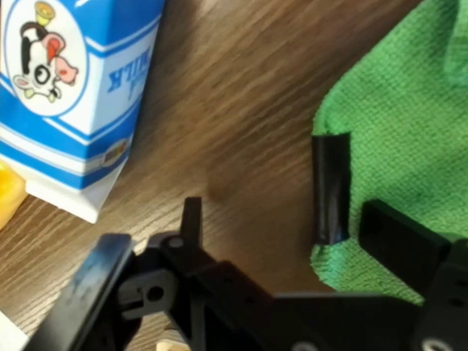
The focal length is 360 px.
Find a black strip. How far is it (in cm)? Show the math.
Location: (331, 188)
Opposite edges: (313, 189), (349, 188)
Apparent span = √((349 − 313)² + (189 − 188)²) = 36 px
Actual span ≈ 1.4 cm
Depth = focal length × actual span / apparent span = 360 × 1.4 / 36 = 14.0 cm
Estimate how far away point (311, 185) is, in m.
0.163
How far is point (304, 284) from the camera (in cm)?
18.5
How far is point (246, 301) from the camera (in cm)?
8.5
